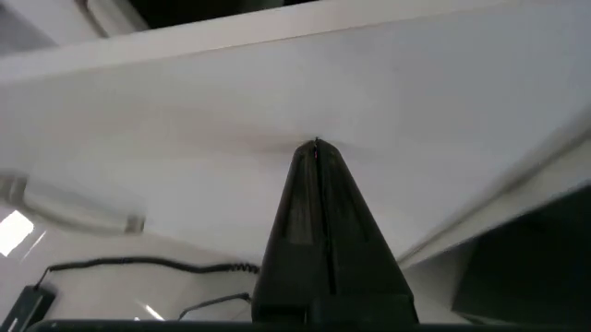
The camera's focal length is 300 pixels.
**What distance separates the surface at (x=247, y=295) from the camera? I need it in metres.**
About 0.900 m.

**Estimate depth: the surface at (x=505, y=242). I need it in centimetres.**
About 72.4 cm.

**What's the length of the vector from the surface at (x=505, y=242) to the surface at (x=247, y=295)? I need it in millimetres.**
About 705 mm.

